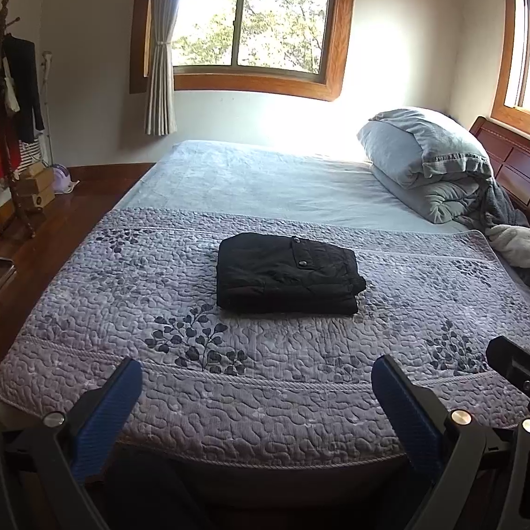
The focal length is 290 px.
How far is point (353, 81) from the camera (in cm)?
178.9
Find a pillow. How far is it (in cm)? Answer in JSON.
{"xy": [425, 159], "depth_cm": 102.5}
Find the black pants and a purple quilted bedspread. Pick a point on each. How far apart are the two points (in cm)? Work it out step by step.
Black pants: pixel (289, 273), depth ≈ 61.5 cm
Purple quilted bedspread: pixel (209, 378), depth ≈ 48.0 cm
Gap in the image plane ≈ 24.1 cm
Depth gap = 61.5 - 48.0 = 13.5 cm
Straight-line distance = √(gap in the image plane² + depth gap²) = √(24.1² + 13.5²) = 27.6 cm
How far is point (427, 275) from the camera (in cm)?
78.1
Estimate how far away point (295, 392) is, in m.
0.474
